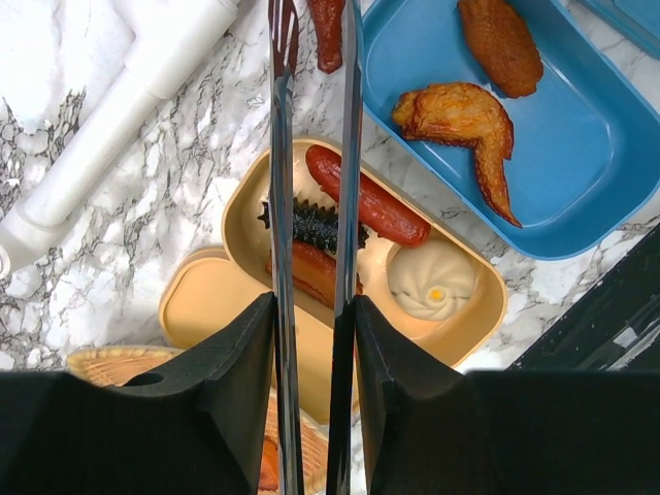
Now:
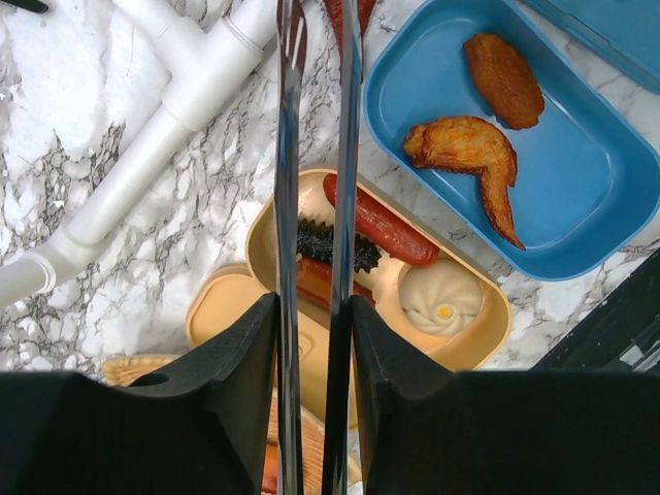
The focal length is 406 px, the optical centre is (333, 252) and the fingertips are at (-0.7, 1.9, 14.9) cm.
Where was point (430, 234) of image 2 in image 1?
[421, 211]
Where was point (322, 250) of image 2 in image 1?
[305, 229]
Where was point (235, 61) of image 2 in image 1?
[208, 20]
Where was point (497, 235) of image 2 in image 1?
[492, 212]
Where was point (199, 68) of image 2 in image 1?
[168, 28]
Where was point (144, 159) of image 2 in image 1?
[108, 131]
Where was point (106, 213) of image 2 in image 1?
[67, 192]
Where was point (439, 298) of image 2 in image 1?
[431, 280]
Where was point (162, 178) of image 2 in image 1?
[129, 153]
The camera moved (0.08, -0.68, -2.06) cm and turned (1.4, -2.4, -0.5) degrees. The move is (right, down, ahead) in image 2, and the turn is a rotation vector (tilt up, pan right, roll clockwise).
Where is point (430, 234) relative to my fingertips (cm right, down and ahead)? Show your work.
Match in image 1: (421, 211)
Lens distortion: small
Corrected for the turn = (421, 211) rotated by (-1.4, 2.4, 0.5) degrees = (439, 221)
Parallax in y = 221 - 234 = -13 px
Pixels from centre = 221 - 252 = -31 px
Depth = (focal length * move down - pixels from centre * move ahead) / parallax = (406 * (-0.68) - (-31) * (-2.06)) / (-13) = (-276.08 - 63.86) / (-13) = -339.94 / (-13) = 26.1 cm
Right of the camera = (x - centre x) * depth / focal length = (430 - 333) * 26.1 / 406 = 6.2 cm
Down from the camera = (y - centre y) * depth / focal length = (234 - 252) * 26.1 / 406 = -1.2 cm
Offset = (right, down, depth) - fingertips = (6.2, -1.2, 26.1) - (-0.7, 1.9, 14.9) = (6.9, -3.1, 11.2) cm
Is that point where the fingertips would close? no
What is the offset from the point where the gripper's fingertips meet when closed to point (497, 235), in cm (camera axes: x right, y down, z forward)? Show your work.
Match in image 1: (492, 212)
Lens distortion: small
Corrected for the turn = (492, 212) rotated by (-1.4, 2.4, 0.5) degrees = (512, 223)
Parallax in x = 512 - 497 = 15 px
Pixels from centre = 512 - 333 = 179 px
Depth = (focal length * move right - pixels from centre * move ahead) / parallax = (406 * 0.08 - 179 * (-2.06)) / 15 = (32.48 - (-368.74)) / 15 = 401.22 / 15 = 26.7 cm
Right of the camera = (x - centre x) * depth / focal length = (497 - 333) * 26.7 / 406 = 10.8 cm
Down from the camera = (y - centre y) * depth / focal length = (235 - 252) * 26.7 / 406 = -1.1 cm
Offset = (right, down, depth) - fingertips = (10.8, -1.1, 26.7) - (-0.7, 1.9, 14.9) = (11.5, -3.0, 11.8) cm
Is that point where the fingertips would close? no
